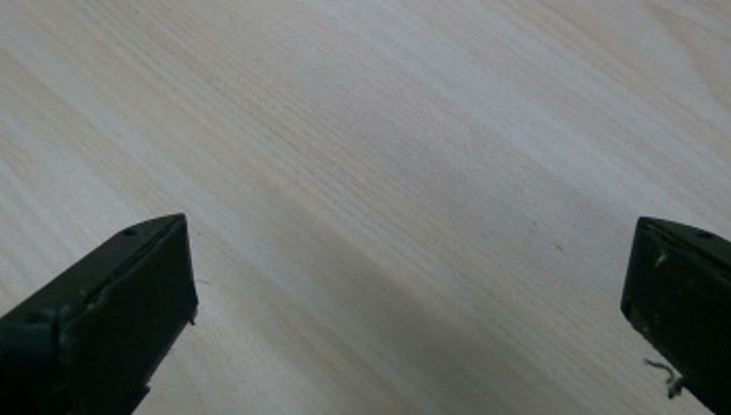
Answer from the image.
How far would I have to move to get from the spot at pixel (444, 334) to the spot at pixel (21, 51) in a straight line (inches)?
7.0 inches.

Distance of the spot at pixel (21, 51) from the lens (inches)?
6.4 inches.

Measured from the camera, is the spot at pixel (61, 330) farther than the spot at pixel (444, 334)? True or false?
False.

What's the distance to the spot at pixel (488, 26) from the camera position (inches)?
6.0 inches.

What's the camera depth reading for the spot at pixel (155, 288) (inches)?
3.0 inches.

what depth is the spot at pixel (105, 9) at
[inches]
6.5 inches.

